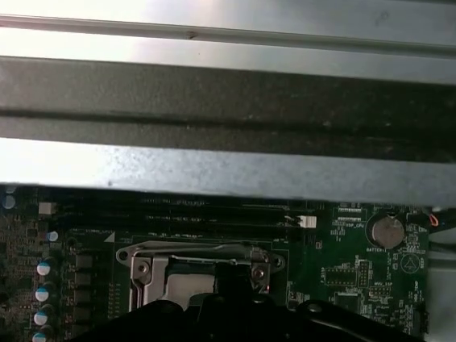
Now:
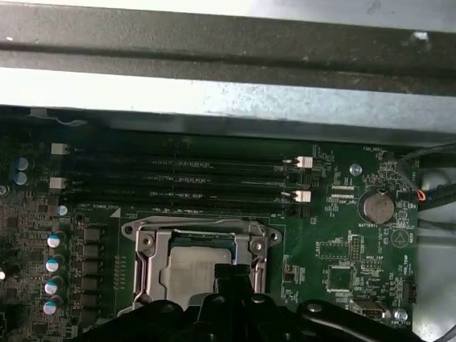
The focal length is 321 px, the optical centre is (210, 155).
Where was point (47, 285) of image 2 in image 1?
[36, 315]
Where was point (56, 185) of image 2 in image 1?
[46, 210]
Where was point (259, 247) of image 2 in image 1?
[261, 274]
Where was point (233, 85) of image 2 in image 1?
[236, 156]
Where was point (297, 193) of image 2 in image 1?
[302, 218]
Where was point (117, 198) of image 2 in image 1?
[111, 222]
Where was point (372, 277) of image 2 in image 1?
[381, 305]
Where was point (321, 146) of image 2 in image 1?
hidden
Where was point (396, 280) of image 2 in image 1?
[406, 307]
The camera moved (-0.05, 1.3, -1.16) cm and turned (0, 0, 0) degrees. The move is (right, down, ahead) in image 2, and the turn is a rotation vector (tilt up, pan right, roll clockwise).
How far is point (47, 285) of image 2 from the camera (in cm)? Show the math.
In image 1: (36, 315)
Lens distortion: small
Without the rotation = (36, 315) rotated by (0, 0, 0) degrees = (36, 315)
Parallax in y = 315 − 285 = 30 px
Pixels from centre = 315 − 155 = 160 px
Depth = (focal length × move down − pixels from centre × move ahead) ÷ parallax = (321 × 1.3 − 160 × (-1.16)) ÷ 30 = (417.3 − (-185.6)) ÷ 30 = 602.9 ÷ 30 = 20.1 cm
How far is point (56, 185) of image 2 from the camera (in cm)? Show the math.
In image 1: (46, 210)
Lens distortion: small
Without the rotation = (46, 210) rotated by (0, 0, 0) degrees = (46, 210)
Parallax in y = 210 − 185 = 25 px
Pixels from centre = 210 − 155 = 55 px
Depth = (focal length × move down − pixels from centre × move ahead) ÷ parallax = (321 × 1.3 − 55 × (-1.16)) ÷ 25 = (417.3 − (-63.8)) ÷ 25 = 481.1 ÷ 25 = 19.2 cm
